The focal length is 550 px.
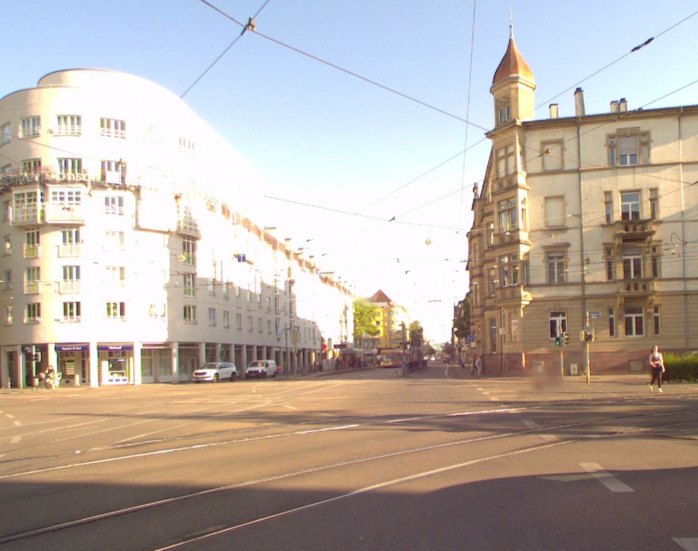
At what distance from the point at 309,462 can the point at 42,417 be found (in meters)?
13.2

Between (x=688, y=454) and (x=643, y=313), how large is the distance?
3196 cm

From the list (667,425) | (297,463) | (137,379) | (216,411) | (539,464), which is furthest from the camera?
(137,379)

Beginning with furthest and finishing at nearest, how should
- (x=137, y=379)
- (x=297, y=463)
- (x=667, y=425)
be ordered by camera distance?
(x=137, y=379)
(x=667, y=425)
(x=297, y=463)

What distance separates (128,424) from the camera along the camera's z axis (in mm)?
14438

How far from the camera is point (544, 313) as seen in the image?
37.4 meters

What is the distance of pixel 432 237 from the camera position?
114ft

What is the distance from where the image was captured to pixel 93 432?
13065mm

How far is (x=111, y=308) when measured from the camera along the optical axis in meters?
45.5

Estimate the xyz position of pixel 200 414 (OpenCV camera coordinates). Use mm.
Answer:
(-4298, 4081, 16432)

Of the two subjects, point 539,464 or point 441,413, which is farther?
point 441,413

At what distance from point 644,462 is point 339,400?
13.8 meters

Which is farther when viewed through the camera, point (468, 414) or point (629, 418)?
point (468, 414)

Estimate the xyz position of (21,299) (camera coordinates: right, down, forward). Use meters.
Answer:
(-24.91, 2.16, 45.89)

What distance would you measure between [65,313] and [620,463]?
4554 cm

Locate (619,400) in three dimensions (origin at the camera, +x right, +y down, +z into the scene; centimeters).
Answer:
(843, 379, 1592)

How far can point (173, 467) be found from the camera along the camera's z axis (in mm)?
7928

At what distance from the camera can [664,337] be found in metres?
34.6

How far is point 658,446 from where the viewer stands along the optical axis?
7853mm

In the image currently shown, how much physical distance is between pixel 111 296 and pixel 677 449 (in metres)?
44.4

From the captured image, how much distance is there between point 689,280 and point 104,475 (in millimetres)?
37778

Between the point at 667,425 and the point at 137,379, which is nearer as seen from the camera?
the point at 667,425

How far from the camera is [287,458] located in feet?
27.4
